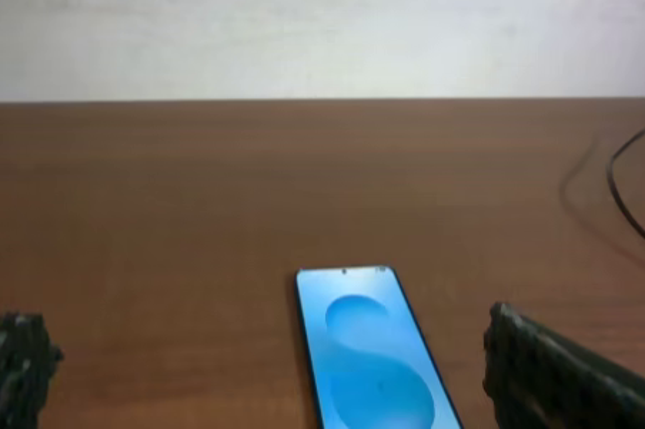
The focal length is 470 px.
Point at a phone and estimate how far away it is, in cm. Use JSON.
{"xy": [377, 381], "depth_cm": 27.0}
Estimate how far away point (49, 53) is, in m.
0.554
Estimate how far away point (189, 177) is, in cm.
45.3
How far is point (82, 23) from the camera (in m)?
0.541
